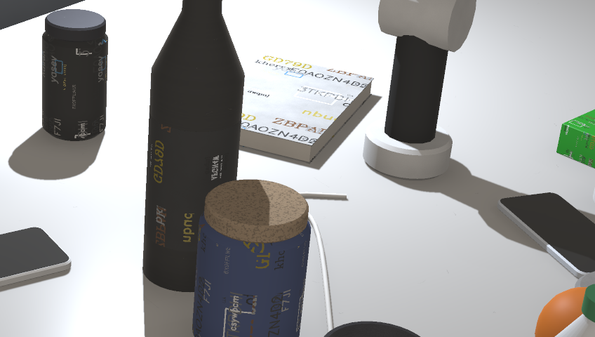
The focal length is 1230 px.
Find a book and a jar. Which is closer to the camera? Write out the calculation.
Book: at (297, 105), depth ≈ 137.8 cm
Jar: at (251, 261), depth ≈ 91.6 cm
Compare the depths: 91.6 < 137.8
Closer: jar
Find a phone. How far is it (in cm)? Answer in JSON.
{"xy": [555, 229], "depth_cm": 119.7}
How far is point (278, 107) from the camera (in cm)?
136.8
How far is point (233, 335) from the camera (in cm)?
94.6
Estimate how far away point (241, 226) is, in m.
0.909
